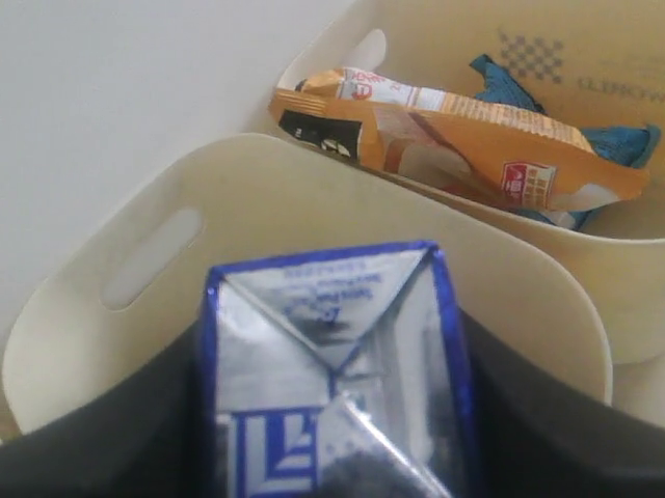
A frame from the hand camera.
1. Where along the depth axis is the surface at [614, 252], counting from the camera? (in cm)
About 18.4 cm.
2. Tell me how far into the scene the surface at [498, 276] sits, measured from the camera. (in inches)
About 8.2 in.
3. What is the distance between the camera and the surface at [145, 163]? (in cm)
About 29.1 cm.
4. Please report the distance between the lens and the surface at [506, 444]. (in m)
About 0.083 m.
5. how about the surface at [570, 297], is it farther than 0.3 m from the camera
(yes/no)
No.
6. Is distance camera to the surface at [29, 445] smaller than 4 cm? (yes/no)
No.
